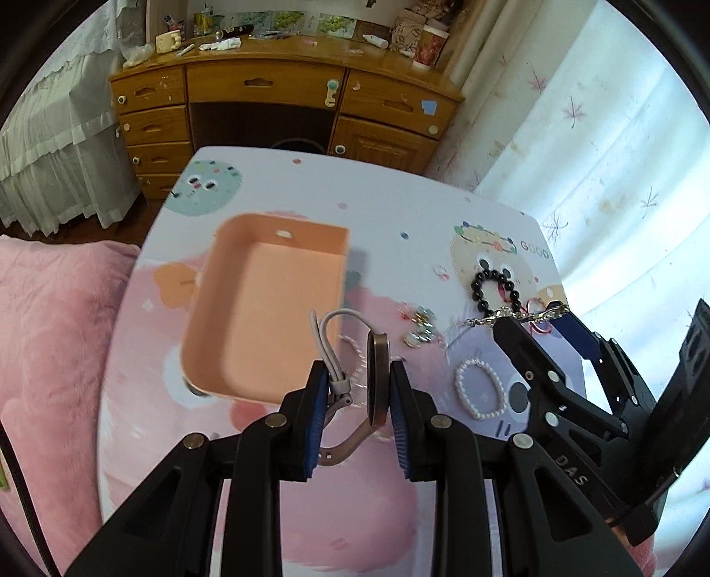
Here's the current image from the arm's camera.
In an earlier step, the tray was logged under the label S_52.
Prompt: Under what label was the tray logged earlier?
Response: S_52

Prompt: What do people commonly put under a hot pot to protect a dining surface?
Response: A trivet

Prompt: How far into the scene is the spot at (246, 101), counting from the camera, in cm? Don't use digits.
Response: sixty-one centimetres

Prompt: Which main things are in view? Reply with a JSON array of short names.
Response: ["table", "tray", "black bead bracelet", "white bead bracelet", "wooden desk", "curtain", "pink cushioned surface", "black grippers"]

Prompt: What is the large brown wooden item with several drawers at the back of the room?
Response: It is a desk.

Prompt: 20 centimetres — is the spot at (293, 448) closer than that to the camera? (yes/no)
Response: yes

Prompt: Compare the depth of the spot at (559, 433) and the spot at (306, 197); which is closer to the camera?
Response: the spot at (559, 433)

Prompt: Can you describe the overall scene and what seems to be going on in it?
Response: Two black grippers reach over a pale table printed with cartoon figures, where an orange-pink tray sits near several pieces of jewelry. One gripper holds a strapped item that looks like a watch, and the other holds a chain-like piece. A wooden desk stands behind, with a pink cushioned surface on the left and a pale curtain on the right.

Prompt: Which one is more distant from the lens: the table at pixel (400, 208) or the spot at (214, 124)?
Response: the spot at (214, 124)

